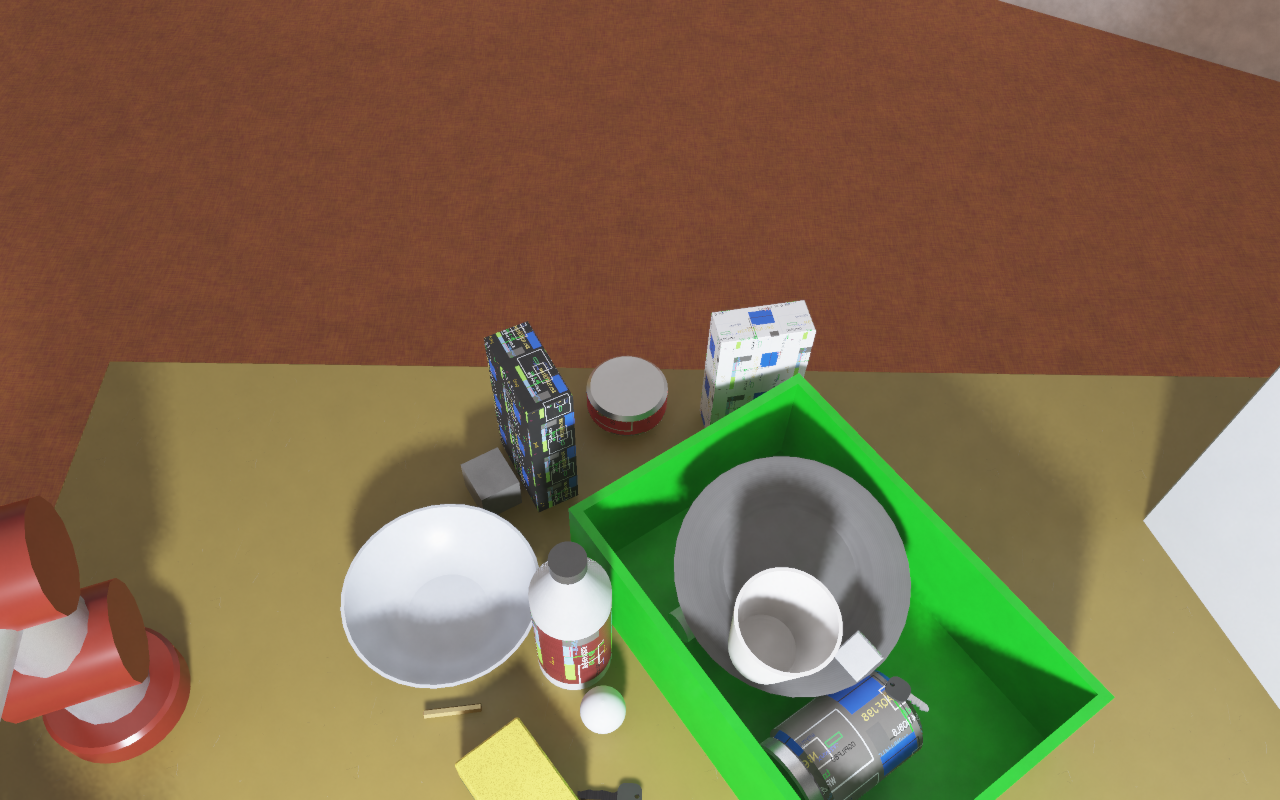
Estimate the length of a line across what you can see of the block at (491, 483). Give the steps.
Actual size ≈ 6.0 cm
Opposite edges: (478, 456), (505, 510)
Size in pixels = √((505 − 478)² + (510 − 456)²) = 60 px
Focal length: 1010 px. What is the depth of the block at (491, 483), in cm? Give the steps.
Depth = focal length × actual size / size in pixels = 1010 × 6.0 / 60 = 101.0 cm
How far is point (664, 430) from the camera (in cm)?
106.7
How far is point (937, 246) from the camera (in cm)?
232.1
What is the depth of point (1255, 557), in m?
0.888
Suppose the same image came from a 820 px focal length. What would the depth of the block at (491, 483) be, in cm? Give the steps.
Depth = focal length × actual size / size in pixels = 820 × 6.0 / 60 = 82.0 cm
